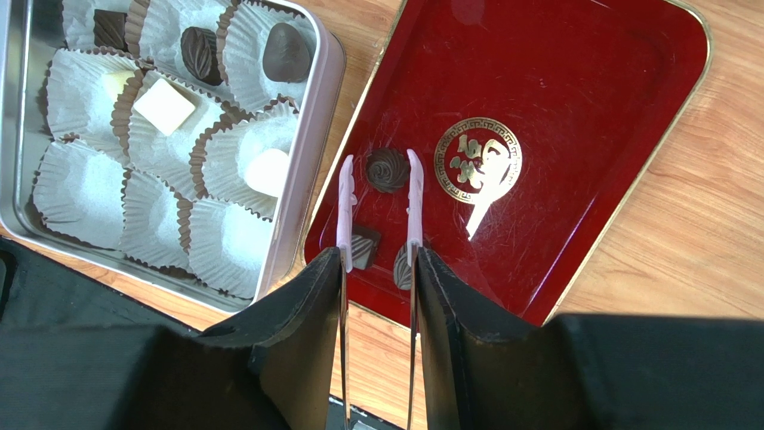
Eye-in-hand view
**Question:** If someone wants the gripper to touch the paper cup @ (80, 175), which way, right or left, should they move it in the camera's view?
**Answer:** Left

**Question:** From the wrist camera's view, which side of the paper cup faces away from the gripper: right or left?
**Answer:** Left

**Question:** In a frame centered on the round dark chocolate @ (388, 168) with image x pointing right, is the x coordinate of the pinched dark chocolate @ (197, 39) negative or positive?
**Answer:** Negative

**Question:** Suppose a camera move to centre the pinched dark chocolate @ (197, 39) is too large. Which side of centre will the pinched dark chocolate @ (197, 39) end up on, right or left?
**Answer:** Right

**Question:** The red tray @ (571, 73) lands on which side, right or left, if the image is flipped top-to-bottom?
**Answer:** Right

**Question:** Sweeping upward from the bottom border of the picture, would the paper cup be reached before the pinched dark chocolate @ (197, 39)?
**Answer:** Yes

